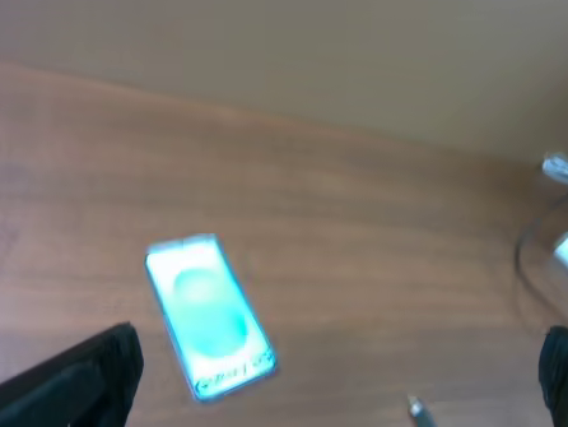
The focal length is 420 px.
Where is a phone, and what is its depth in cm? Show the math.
Position in the image: (223, 348)
Opposite edges: (167, 328), (245, 297)
Size in pixels = √((245 − 167)² + (328 − 297)²) = 84 px
Physical size ≈ 6.9 cm
Depth = focal length × physical size ÷ size in pixels = 420 × 6.9 ÷ 84 = 34.5 cm
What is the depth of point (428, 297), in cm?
47.8
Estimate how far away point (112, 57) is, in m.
0.539
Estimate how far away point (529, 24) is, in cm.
66.9
